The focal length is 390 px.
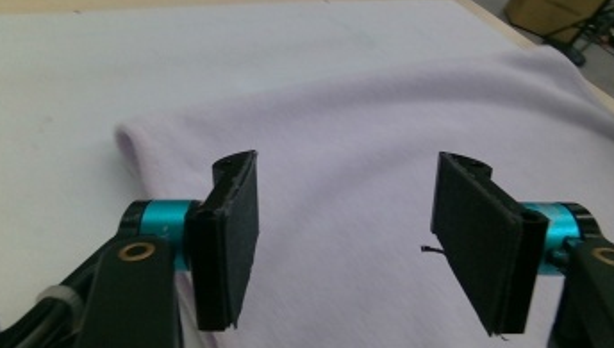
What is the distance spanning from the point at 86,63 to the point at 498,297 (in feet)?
0.728

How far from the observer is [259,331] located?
0.467ft

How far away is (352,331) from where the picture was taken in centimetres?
15.2

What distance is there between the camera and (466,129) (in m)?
0.270

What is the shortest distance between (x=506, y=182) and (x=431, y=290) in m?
0.108

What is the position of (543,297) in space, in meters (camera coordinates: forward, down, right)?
(0.190, 0.061, 0.117)

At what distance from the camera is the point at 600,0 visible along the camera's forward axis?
2.181 m

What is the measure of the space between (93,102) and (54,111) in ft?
0.058

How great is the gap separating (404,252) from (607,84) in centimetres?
258.6

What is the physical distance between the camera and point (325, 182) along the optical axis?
0.200 m

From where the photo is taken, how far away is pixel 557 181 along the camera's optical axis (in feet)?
0.857

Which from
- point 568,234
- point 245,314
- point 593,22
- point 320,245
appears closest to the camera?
point 568,234

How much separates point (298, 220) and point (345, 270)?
3.1 centimetres

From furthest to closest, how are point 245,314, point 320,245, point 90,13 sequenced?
1. point 90,13
2. point 320,245
3. point 245,314

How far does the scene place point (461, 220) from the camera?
8.7cm

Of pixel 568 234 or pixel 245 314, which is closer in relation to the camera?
pixel 568 234

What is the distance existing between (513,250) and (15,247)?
15.7 centimetres

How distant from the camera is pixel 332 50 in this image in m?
0.290

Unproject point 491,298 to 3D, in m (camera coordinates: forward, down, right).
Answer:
(0.074, 0.024, 0.035)

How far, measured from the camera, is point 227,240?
74 mm

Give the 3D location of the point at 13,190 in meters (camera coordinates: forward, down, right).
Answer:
(0.151, 0.006, -0.115)

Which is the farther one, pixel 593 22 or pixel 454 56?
pixel 593 22

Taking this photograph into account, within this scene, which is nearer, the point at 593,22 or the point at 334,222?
the point at 334,222
